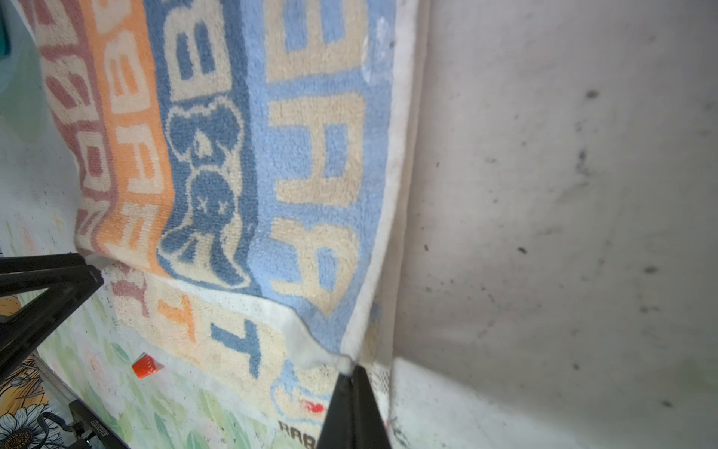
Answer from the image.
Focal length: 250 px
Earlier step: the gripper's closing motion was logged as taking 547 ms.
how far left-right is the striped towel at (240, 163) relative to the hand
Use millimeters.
Left: 45 mm

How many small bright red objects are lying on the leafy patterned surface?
Just one

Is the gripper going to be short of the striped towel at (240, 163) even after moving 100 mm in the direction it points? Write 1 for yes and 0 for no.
0

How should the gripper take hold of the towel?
Pinch it gently by an edge or corner

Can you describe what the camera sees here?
A towel with colored stripes, pale lettering and a cartoon animal lies on a pale, marked surface, with one part folded over. Dark gripper fingers reach in from the left and bottom edges, and the tip at the bottom is at the fabric's edge. A leafy patterned surface and a small red object are visible at the lower left.

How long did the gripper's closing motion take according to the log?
The closing motion was logged as taking 547 ms.

